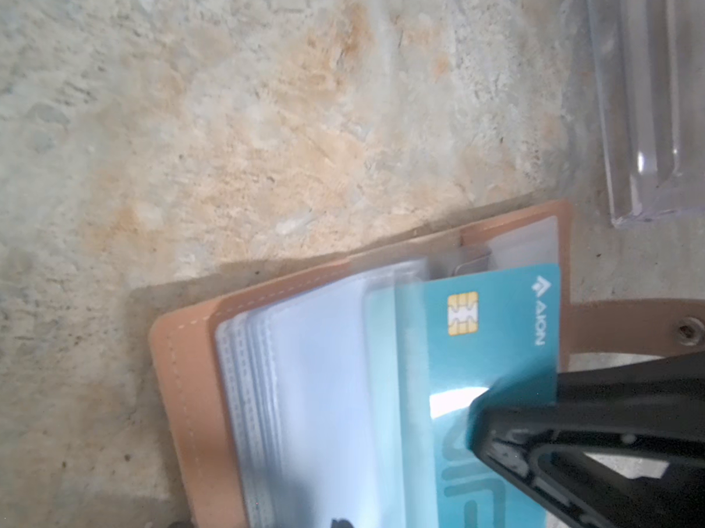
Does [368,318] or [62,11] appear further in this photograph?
[368,318]

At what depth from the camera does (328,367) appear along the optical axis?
103 millimetres

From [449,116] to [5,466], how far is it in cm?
14.2

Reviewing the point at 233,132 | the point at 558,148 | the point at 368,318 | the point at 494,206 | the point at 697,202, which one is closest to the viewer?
the point at 233,132

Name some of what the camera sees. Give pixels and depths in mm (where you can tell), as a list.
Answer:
- teal card (489, 333): 118 mm
- card holder (187, 429): 80 mm
- clear stand (664, 127)

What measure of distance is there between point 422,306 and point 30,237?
0.094 metres

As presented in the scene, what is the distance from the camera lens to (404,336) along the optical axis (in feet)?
0.376

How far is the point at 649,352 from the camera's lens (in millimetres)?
152

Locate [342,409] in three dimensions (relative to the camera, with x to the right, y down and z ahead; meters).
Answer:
(-0.003, 0.038, 0.106)

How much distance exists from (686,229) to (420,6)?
21.0cm

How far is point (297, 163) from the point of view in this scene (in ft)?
0.323

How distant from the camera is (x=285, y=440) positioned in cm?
9.5

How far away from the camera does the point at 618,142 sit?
0.199m

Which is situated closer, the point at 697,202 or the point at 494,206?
the point at 494,206

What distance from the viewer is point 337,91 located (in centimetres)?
10.6

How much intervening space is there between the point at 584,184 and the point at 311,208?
0.433 feet

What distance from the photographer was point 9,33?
6.1cm

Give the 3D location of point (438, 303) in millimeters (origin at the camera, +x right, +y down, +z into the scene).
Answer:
(22, 11, 114)
